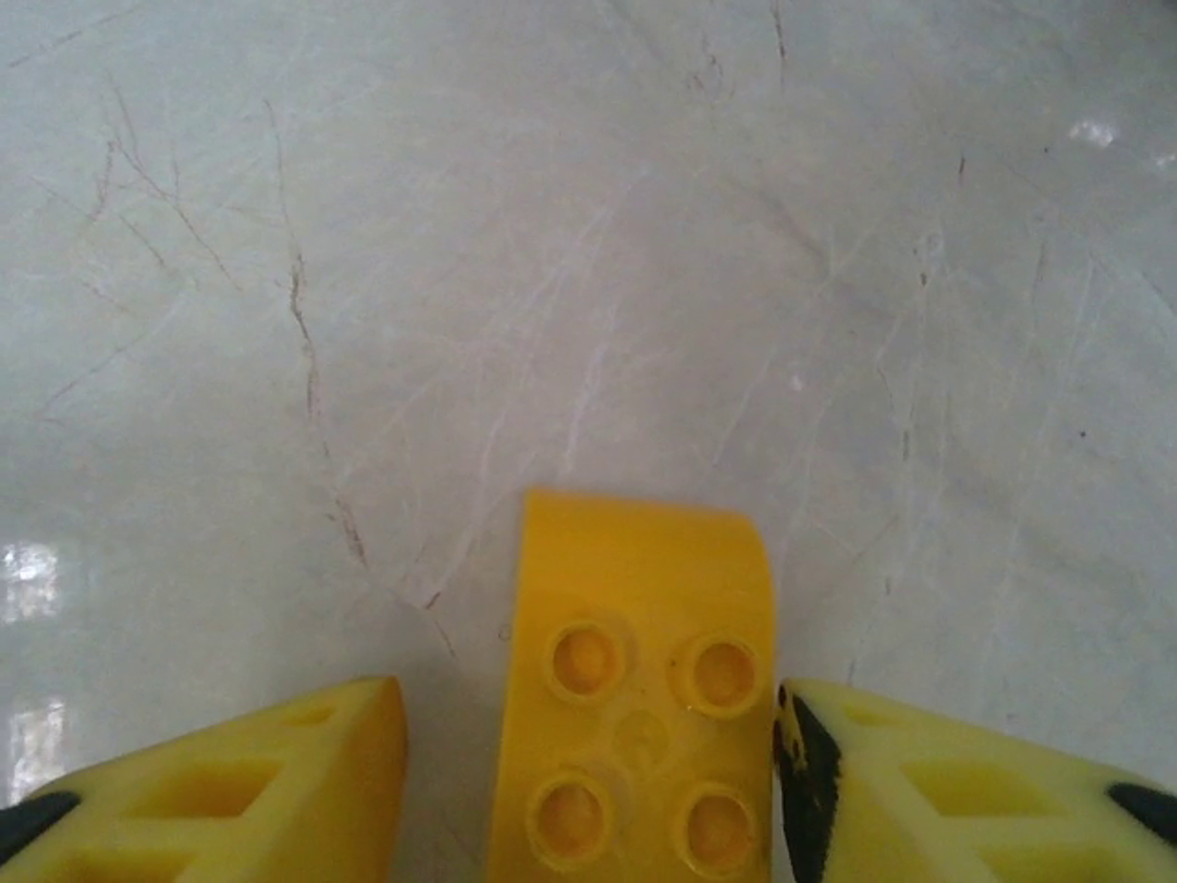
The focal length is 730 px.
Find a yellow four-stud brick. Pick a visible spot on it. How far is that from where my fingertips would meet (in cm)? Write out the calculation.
Where the fingertips would meet: pixel (591, 716), depth ≈ 9.3 cm
Yellow four-stud brick: pixel (635, 607), depth ≈ 8.6 cm
Ahead = object depth - fingertip depth = 8.6 - 9.3 = -0.7 cm
Right of the fingertips ≈ 0.5 cm
Down from the fingertips ≈ -1.6 cm
Straight-line distance = sqrt(ahead^2 + right^2 + down^2) = sqrt((-0.7)^2 + 0.5^2 + (-1.6)^2) = 1.8 cm
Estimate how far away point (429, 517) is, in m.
0.104
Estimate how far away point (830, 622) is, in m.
0.109
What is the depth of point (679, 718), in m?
0.083
